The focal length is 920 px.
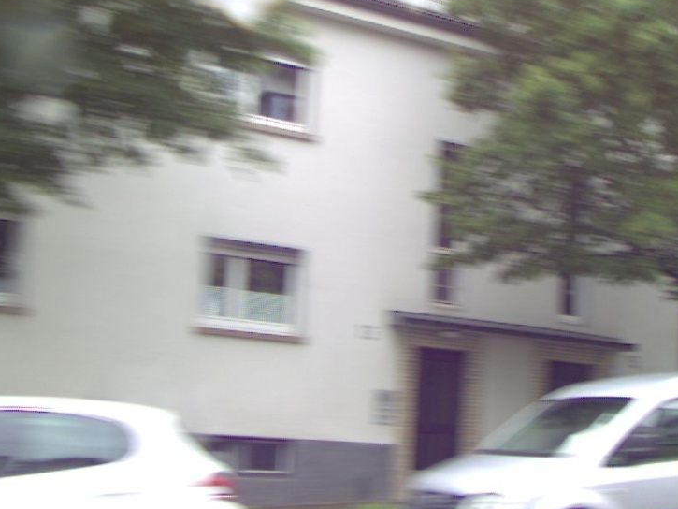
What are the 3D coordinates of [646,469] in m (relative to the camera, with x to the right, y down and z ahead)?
(2.51, 1.69, 7.46)

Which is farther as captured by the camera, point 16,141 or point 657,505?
point 16,141

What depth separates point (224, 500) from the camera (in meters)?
6.01

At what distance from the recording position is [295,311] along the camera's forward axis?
1315cm

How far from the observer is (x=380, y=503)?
10642 millimetres

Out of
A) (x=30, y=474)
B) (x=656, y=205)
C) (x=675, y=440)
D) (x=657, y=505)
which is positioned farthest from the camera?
(x=656, y=205)

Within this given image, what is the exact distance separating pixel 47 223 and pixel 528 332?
293 inches

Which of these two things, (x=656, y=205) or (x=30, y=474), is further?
(x=656, y=205)

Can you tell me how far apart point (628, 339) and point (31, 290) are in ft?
30.5

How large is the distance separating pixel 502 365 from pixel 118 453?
962 cm

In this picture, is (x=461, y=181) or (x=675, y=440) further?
(x=461, y=181)

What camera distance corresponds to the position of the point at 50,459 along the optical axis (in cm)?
548

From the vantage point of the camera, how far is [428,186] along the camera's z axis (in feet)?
47.0

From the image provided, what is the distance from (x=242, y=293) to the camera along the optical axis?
43.0ft

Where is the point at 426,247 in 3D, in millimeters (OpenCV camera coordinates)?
(1314, -85, 14117)

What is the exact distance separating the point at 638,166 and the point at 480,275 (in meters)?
4.13

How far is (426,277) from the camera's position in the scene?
1406 cm

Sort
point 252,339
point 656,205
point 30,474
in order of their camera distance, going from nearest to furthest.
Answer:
point 30,474 < point 656,205 < point 252,339

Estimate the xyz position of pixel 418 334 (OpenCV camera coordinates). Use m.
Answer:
(1.18, 1.16, 13.86)

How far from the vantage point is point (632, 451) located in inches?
292

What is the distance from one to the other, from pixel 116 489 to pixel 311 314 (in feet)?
25.3

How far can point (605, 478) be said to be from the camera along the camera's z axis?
288 inches

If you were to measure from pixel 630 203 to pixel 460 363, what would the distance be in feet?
15.0
